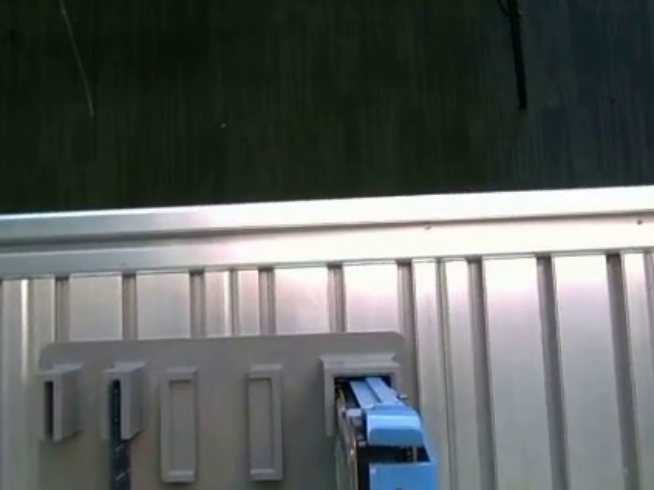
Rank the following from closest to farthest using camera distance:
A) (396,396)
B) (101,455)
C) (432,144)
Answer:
(396,396) → (101,455) → (432,144)

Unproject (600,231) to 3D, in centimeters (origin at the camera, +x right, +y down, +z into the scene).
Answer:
(15.6, -0.8, 35.2)

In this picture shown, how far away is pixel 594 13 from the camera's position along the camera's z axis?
1.199 meters

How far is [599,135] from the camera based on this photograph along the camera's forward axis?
1.172m

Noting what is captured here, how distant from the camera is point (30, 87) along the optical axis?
1170mm

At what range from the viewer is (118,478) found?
1.023 ft

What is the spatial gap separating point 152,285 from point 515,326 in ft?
0.677

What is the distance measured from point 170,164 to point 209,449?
89.6cm

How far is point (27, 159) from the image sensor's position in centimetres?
115.6

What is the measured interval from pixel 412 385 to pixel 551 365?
0.079m

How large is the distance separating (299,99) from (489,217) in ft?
2.852

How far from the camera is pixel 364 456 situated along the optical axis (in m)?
0.190

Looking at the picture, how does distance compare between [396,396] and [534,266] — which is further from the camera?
[534,266]

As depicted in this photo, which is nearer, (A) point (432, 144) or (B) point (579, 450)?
(B) point (579, 450)

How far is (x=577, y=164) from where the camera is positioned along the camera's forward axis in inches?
45.84

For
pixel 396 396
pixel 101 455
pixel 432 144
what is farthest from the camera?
pixel 432 144

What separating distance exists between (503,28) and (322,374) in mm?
1045

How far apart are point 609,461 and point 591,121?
3.191 feet

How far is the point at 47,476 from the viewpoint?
0.328 meters

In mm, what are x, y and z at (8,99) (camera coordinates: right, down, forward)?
(-622, -284, 1168)

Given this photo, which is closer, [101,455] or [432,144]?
[101,455]

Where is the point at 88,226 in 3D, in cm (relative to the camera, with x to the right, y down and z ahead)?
(-13.7, -1.1, 34.8)

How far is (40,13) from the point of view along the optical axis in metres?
1.182
